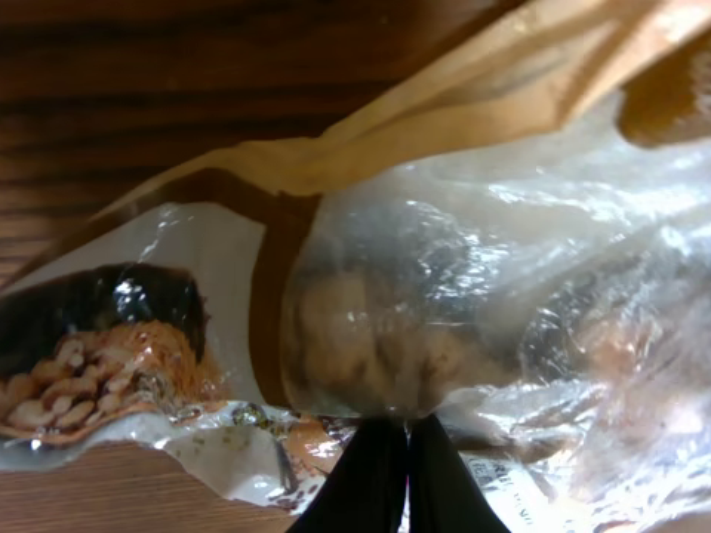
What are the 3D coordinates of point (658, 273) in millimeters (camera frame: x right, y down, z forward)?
(56, 1, 85)

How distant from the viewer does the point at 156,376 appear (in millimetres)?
85

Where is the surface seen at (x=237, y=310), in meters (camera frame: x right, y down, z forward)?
(-0.020, 0.007, 0.084)

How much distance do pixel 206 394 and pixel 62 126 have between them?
49mm

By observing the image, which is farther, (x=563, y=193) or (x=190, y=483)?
(x=190, y=483)

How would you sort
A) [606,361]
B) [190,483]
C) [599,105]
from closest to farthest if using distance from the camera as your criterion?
[599,105] → [606,361] → [190,483]

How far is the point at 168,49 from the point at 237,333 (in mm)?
45

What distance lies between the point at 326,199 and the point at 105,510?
141mm

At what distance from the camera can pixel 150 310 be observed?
0.082 metres

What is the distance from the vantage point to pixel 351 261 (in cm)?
8.0

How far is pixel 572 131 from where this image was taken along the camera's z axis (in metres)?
0.072

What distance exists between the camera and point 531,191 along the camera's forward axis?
7.6cm

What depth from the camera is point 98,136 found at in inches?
3.13

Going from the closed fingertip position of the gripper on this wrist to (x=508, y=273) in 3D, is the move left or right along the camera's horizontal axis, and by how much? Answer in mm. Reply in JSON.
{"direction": "right", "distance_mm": 20}

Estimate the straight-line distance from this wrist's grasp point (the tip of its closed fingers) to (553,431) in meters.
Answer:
0.034

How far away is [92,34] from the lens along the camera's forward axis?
7.0 centimetres

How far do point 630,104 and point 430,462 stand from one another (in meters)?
0.063

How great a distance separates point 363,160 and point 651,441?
0.095 m

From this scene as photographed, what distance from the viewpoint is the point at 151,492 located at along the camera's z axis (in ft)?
0.498

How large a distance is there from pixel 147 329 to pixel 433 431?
0.051m

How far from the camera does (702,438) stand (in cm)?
10.9

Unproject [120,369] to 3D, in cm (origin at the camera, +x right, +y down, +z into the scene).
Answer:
(-3.9, 1.7, 8.4)

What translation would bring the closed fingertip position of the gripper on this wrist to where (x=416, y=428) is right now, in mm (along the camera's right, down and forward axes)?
(4, -5, -11)

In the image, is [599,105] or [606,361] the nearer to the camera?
[599,105]

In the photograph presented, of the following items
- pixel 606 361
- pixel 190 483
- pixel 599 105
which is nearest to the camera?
pixel 599 105

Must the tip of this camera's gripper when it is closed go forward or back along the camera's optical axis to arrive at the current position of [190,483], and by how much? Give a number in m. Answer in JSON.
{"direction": "forward", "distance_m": 0.054}
